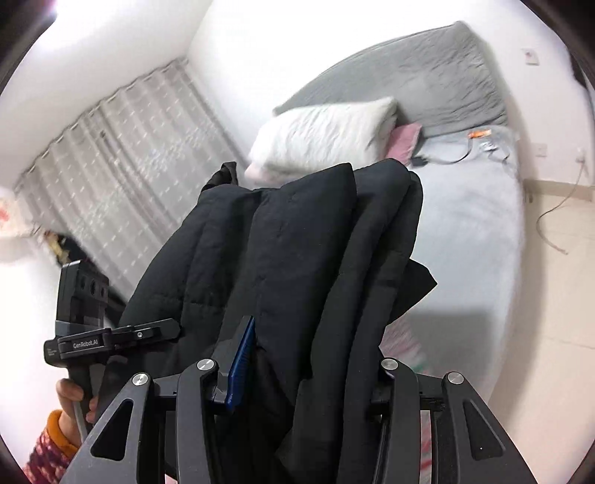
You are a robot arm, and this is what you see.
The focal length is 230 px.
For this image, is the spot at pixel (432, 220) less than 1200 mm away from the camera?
Yes
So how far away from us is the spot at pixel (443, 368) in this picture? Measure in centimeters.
Roughly 25.1 cm
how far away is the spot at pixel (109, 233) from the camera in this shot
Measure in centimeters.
Roughly 179.0 cm
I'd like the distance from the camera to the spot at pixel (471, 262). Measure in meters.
Roughly 0.353 m
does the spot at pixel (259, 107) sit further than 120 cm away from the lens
Yes
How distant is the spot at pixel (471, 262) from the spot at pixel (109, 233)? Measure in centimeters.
Roughly 275.1 cm
